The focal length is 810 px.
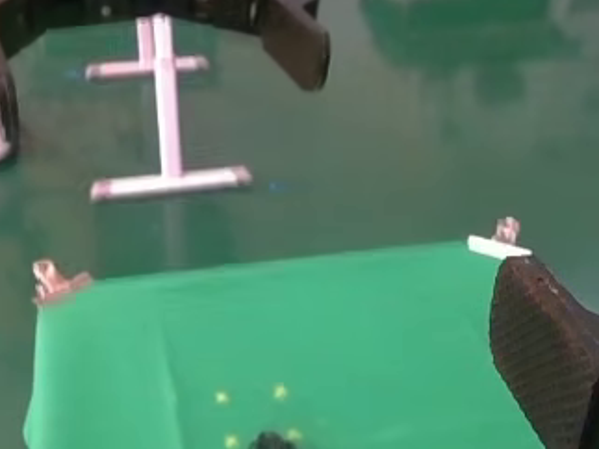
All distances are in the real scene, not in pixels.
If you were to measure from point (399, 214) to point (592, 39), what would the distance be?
0.877 m

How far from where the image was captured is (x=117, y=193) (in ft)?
3.753

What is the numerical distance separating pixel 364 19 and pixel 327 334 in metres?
1.389

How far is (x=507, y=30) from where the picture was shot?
1825 mm

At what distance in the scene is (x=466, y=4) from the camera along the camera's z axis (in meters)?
1.973

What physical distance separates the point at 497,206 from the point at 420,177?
127mm

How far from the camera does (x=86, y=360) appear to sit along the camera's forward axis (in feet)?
1.826

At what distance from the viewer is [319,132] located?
4.453 feet

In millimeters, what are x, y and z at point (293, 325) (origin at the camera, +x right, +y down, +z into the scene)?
(-6, 75, 606)

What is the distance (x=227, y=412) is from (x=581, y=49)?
56.87 inches

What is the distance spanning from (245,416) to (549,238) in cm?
69.2

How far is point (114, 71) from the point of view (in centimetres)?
153.7

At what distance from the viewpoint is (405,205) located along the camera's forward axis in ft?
3.833

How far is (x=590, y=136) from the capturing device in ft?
4.547

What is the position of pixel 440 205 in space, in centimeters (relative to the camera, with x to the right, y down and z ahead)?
(19.2, -2.7, 117.3)

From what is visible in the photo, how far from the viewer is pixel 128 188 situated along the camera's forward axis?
1.150m

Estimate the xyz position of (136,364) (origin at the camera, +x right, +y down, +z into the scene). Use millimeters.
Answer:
(-115, 99, 558)

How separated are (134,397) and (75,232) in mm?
571
